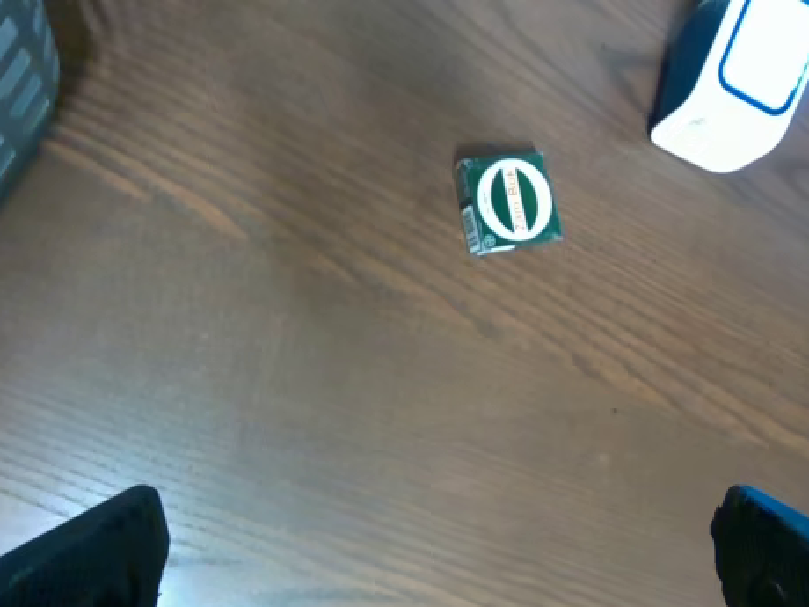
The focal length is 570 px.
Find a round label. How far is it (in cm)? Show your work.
Pixel: (514, 192)
Endpoints: (486, 171), (542, 227)
Apparent size = √((542 - 486)² + (227 - 171)²) = 79 px
Real size ≈ 5.5 cm
Distance = focal length × real size / apparent size = 570 × 5.5 / 79 = 39.7 cm
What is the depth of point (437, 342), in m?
0.392
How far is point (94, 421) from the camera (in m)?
0.321
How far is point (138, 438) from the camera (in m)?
0.328
